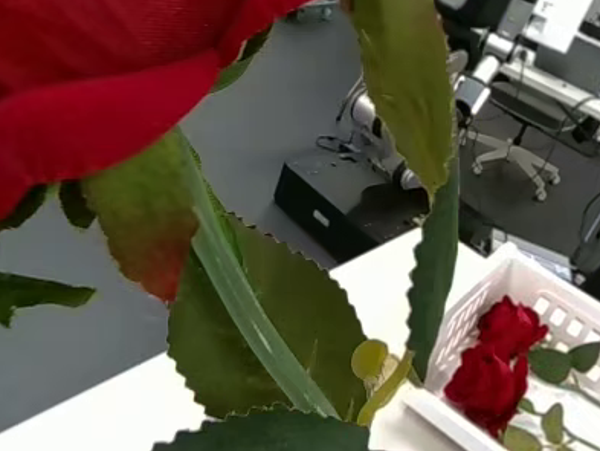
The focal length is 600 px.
The physical width of the red flower near (486, 389) comes out to 6.9cm.
The distance between the lens and the red flower near (486, 389) is 62.2cm.
